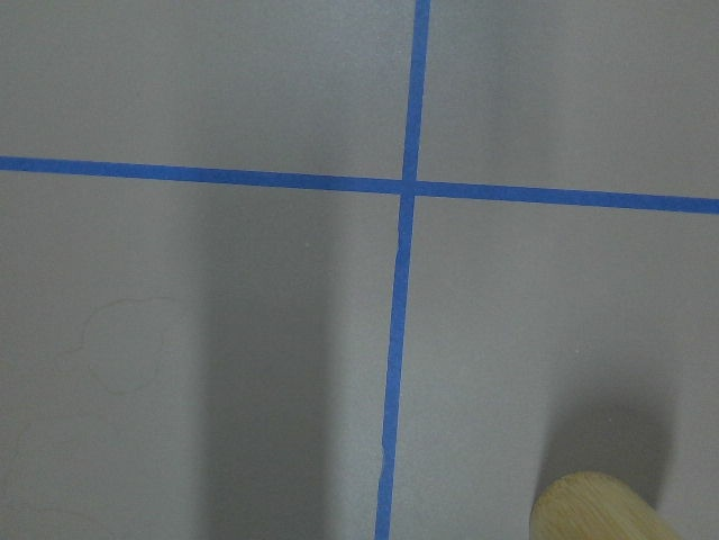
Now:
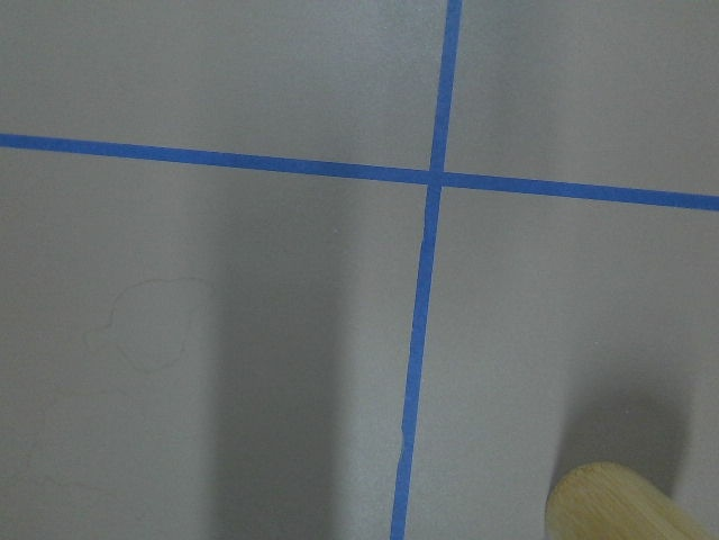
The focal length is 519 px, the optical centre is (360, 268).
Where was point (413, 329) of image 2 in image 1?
[391, 342]
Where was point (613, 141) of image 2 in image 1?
[590, 143]
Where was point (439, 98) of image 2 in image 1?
[410, 104]
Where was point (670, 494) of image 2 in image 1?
[655, 502]
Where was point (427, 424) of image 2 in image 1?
[408, 438]
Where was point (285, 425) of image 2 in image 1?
[264, 444]
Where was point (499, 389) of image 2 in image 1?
[480, 401]
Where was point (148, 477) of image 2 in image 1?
[127, 500]
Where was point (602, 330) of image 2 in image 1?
[583, 337]
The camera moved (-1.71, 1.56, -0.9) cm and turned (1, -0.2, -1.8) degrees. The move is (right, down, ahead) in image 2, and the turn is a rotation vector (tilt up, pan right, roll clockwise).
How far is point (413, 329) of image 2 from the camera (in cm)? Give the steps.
In image 1: (391, 342)
Lens distortion: small
Without the rotation = (391, 342) rotated by (-1, 0.2, 1.8) degrees = (390, 352)
Disparity in x = 390 - 413 = -23 px
Pixels from centre = 390 - 360 = 30 px
Depth = (focal length * move right - pixels from centre * move ahead) / disparity = (519 * (-1.71) - 30 * (-0.9)) / (-23) = (-887.49 - (-27)) / (-23) = -860.49 / (-23) = 37.4 cm
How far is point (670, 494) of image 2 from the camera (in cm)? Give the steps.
In image 1: (655, 502)
Lens distortion: small
Without the rotation = (655, 502) rotated by (-1, 0.2, 1.8) degrees = (652, 523)
Disparity in y = 523 - 494 = 29 px
Pixels from centre = 523 - 268 = 255 px
Depth = (focal length * move down - pixels from centre * move ahead) / disparity = (519 * 1.56 - 255 * (-0.9)) / 29 = (809.64 - (-229.5)) / 29 = 1039.14 / 29 = 35.8 cm
